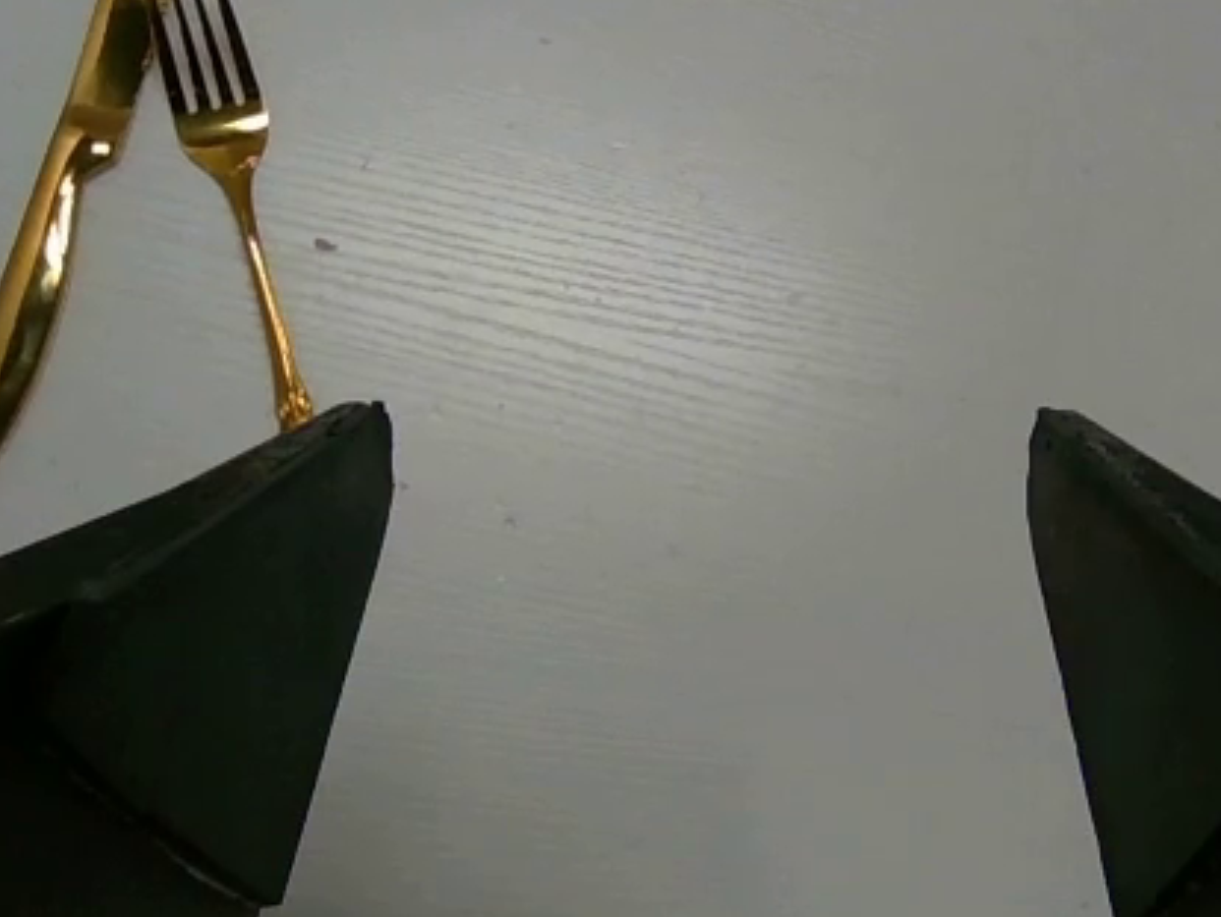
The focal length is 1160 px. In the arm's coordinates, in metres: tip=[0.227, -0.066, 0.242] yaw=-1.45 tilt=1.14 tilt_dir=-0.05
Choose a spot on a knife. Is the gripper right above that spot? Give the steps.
Knife: pixel (89, 143)
Going straight down, the gripper lands at: (480, 509)
Gap right in the image ~ -0.122 m
Gap up in the image ~ 0.105 m
Image right, in the arm's axes = (cos(yaw), sin(yaw)) = (cos(-1.45), sin(-1.45)) = (0.121, -0.993)
Image up, in the arm's axes = (-sin(yaw), cos(yaw)) = (0.993, 0.121)
Move = gap right * image right + gap up * image up = -0.122 * (0.121, -0.993) + 0.105 * (0.993, 0.121) = (0.090, 0.134) m
Target = tip + move = (0.227, -0.066) + (0.090, 0.134) = (0.317, 0.068) m
Length of the move = sqrt(0.090**2 + 0.134**2) = 0.161 m
Lined up (within 0.02 m)? 0.161 >= 0.02, so no
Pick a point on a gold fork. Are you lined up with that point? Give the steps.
Gold fork: pixel (219, 113)
Going straight down, the gripper lands at: (480, 509)
Gap right in the image ~ -0.087 m
Gap up in the image ~ 0.119 m
Image right, in the arm's axes = (cos(yaw), sin(yaw)) = (cos(-1.45), sin(-1.45)) = (0.121, -0.993)
Image up, in the arm's axes = (-sin(yaw), cos(yaw)) = (0.993, 0.121)
Move = gap right * image right + gap up * image up = -0.087 * (0.121, -0.993) + 0.119 * (0.993, 0.121) = (0.108, 0.101) m
Target = tip + move = (0.227, -0.066) + (0.108, 0.101) = (0.335, 0.035) m
Length of the move = sqrt(0.108**2 + 0.101**2) = 0.148 m
Lined up (within 0.02 m)? 0.148 >= 0.02, so no
